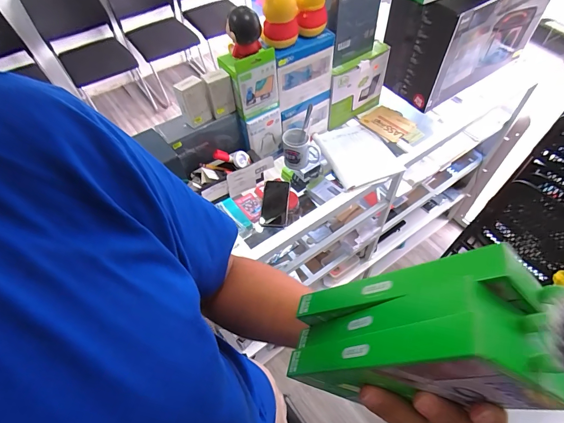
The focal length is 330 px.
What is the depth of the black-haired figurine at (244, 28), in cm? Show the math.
Endpoints: (243, 5), (243, 58)
Actual size: about 11.7 cm
Size in pixels = 58 - 5 = 53 px
Distance from the camera = focal length * actual size / size in pixels = 330 * 11.7 / 53 = 72.8 cm
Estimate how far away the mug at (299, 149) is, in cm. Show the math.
Endpoints: (298, 127), (298, 171)
Actual size: about 13.5 cm
Size in pixels = 171 - 127 = 44 px
Distance from the camera = focal length * actual size / size in pixels = 330 * 13.5 / 44 = 101.2 cm
